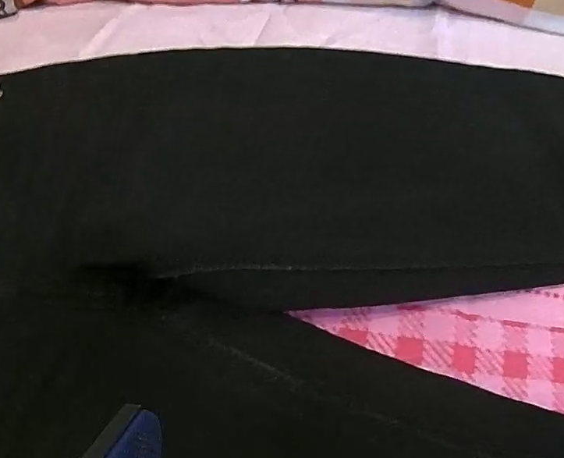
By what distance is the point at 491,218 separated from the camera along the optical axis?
9.48 inches

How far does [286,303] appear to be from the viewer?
0.207 m

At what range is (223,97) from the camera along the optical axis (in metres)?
0.308

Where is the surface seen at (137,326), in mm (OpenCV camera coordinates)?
(-60, 38, 189)

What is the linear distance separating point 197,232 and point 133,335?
0.060 meters

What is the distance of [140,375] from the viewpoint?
177mm

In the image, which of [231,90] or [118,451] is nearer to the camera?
[118,451]

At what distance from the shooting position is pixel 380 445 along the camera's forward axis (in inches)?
6.33

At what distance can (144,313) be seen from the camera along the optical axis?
0.629 ft

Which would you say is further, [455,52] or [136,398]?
[455,52]

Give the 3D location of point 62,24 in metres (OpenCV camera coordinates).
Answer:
(-0.226, -0.204, 0.415)

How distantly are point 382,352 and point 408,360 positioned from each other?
0.012 meters

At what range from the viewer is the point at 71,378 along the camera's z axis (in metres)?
0.177

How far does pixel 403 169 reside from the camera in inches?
10.39

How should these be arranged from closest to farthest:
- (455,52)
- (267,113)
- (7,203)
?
(7,203) → (267,113) → (455,52)

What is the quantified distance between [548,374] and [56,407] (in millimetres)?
214

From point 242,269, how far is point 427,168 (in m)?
0.125

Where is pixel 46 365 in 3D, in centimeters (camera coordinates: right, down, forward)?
(-10.2, 5.4, 18.1)

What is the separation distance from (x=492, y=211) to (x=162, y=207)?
6.93 inches

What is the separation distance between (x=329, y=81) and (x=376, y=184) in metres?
0.100

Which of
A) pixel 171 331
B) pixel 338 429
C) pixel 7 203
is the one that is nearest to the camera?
pixel 338 429

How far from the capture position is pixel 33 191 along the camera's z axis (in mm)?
258

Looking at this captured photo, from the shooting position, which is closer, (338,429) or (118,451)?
(118,451)
